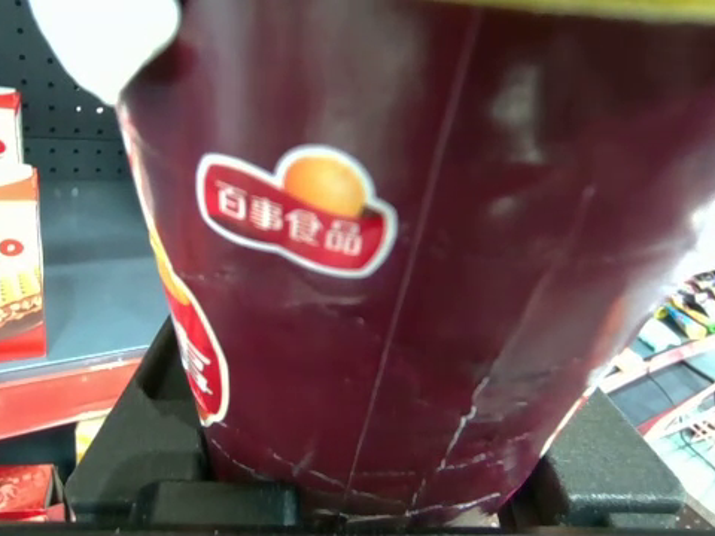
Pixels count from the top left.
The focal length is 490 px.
Q: dist the spot at (55, 235) to the spot at (125, 206), in inches? No need to be exact.
A: 3
Q: I need the depth offset of the spot at (23, 475) relative to the spot at (63, 392), please. (Unit: inches) No need to be exact.
A: 8
Q: Depth-wise, which is further back, the spot at (711, 466) or the spot at (125, 206)?
A: spot at (711, 466)
Q: Looking at this photo, would you say the spot at (2, 90) is nearer to the camera than the spot at (55, 235)?
A: Yes
Q: Work out how far the spot at (6, 410) is from the camera's viewpoint. (Unit: inches) No need to be exact.
A: 12
Q: How far is the spot at (711, 466) located from the spot at (2, 90), in inches? No need to be exact.
A: 88
